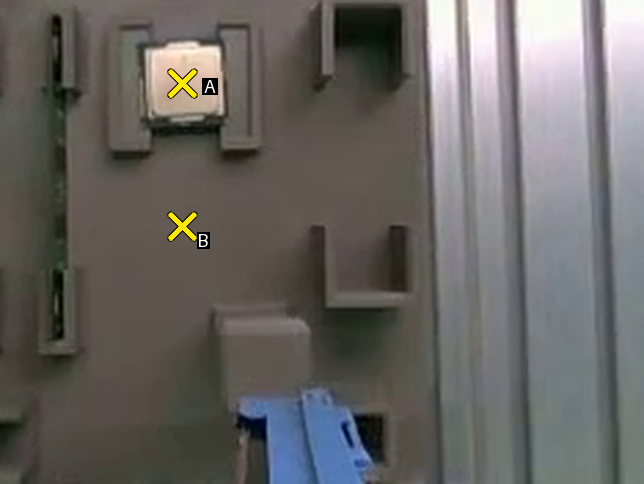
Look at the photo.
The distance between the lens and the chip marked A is 46 cm.
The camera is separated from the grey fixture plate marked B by 47 cm.
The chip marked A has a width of 3 cm.
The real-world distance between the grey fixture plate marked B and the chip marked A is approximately 6 cm.
